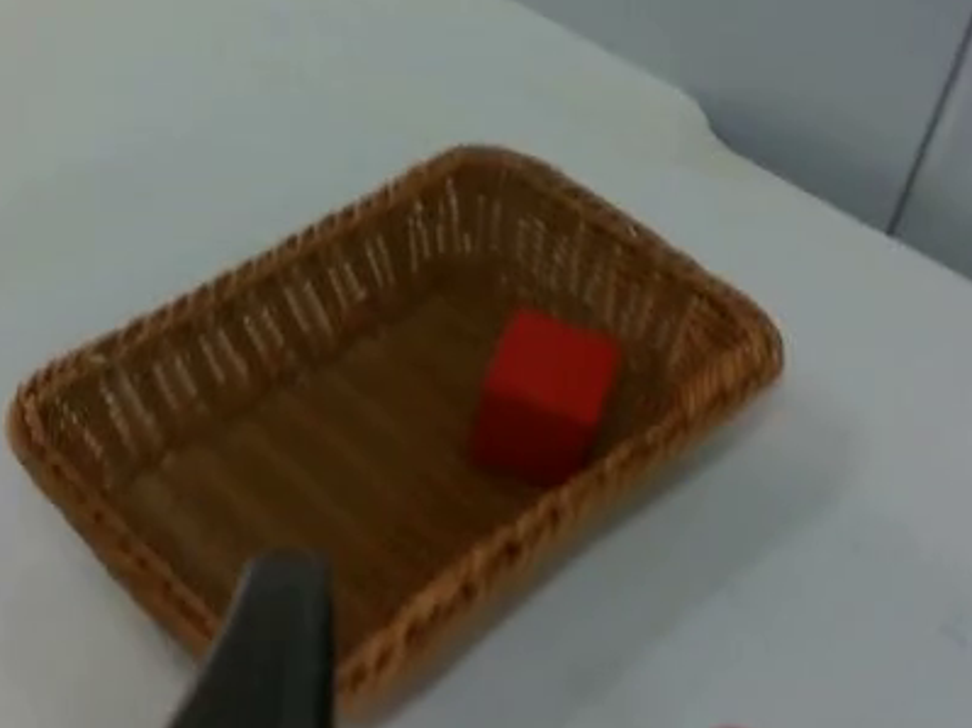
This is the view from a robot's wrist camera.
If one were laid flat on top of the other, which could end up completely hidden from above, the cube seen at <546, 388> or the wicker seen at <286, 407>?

The cube

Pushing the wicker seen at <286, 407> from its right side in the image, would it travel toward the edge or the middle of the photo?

The edge

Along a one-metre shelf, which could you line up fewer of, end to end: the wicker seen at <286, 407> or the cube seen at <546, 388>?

The wicker

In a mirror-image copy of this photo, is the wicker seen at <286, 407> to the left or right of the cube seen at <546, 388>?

Right

